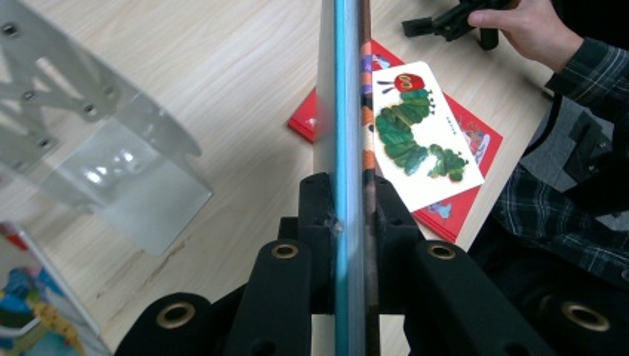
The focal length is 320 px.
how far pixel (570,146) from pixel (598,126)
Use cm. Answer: 17.7 centimeters
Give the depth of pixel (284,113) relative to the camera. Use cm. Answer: 38.9 centimeters
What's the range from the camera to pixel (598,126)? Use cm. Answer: 138.0 centimeters
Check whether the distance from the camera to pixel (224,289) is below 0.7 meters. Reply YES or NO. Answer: YES
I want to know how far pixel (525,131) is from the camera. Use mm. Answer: 463 millimeters
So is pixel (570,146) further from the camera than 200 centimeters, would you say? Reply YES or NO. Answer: NO
